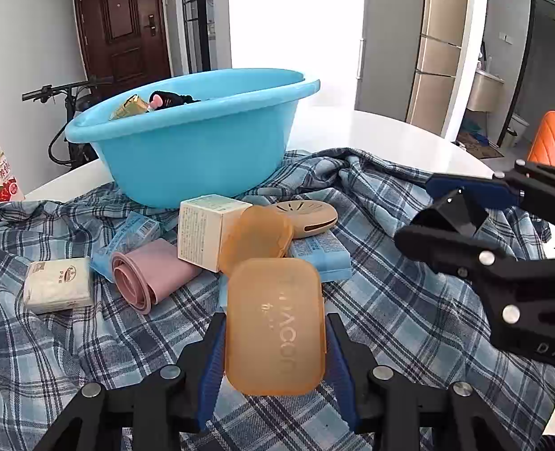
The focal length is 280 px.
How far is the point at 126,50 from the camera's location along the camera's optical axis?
2826 millimetres

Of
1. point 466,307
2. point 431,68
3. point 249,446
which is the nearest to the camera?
point 249,446

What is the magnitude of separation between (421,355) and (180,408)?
0.195m

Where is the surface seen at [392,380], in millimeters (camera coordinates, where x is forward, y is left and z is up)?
(68, -35, -46)

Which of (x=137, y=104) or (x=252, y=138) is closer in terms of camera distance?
(x=252, y=138)

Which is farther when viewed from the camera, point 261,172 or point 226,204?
point 261,172

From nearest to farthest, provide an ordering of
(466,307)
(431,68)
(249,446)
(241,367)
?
(241,367)
(249,446)
(466,307)
(431,68)

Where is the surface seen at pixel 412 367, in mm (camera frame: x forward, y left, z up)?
(174, -106, -108)

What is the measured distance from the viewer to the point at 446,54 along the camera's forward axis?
1295 millimetres

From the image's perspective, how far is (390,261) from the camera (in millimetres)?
254

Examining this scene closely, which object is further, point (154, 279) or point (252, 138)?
point (252, 138)

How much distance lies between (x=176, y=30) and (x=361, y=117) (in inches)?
123.47

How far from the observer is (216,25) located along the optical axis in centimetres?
135.0

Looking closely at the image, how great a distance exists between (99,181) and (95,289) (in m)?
0.228

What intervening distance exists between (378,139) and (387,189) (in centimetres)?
21.0

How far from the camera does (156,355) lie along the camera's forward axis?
183 mm

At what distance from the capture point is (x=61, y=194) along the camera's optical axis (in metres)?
0.357

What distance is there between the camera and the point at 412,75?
53.89 inches

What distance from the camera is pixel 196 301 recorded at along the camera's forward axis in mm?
221

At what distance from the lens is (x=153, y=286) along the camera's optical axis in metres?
0.194

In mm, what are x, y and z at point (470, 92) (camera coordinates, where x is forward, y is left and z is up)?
(1821, -1732, 1250)

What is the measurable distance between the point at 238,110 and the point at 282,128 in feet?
0.299
